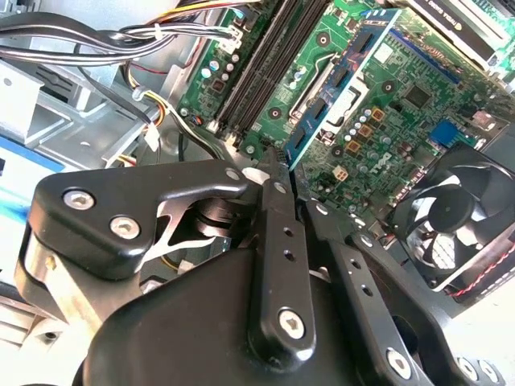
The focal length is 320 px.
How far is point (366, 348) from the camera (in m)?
0.069
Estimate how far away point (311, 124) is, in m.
0.162
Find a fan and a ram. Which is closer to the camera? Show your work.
Fan: at (451, 226), depth ≈ 23.2 cm
Ram: at (334, 96), depth ≈ 15.2 cm
Compare the depths: 15.2 < 23.2
Closer to the camera: ram
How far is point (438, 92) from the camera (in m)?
0.293
